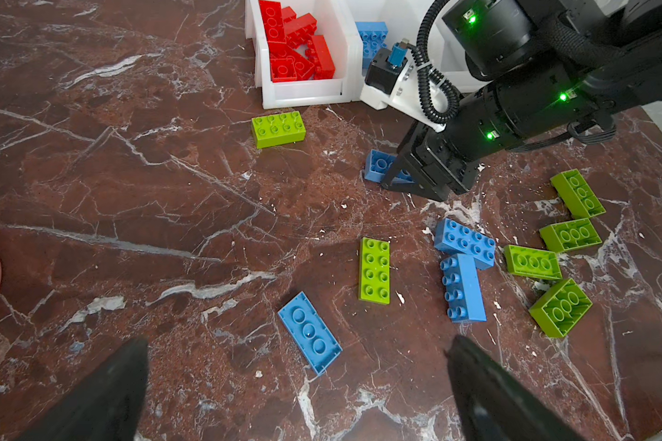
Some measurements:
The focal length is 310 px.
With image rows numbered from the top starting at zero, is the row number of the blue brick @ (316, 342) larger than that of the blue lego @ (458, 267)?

yes

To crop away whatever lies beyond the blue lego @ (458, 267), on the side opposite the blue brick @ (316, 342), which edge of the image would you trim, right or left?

right

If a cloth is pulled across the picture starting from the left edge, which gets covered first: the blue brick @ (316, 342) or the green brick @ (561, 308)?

the blue brick

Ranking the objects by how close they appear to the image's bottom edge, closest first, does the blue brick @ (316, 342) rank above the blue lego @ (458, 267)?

yes

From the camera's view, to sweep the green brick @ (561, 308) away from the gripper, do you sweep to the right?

yes

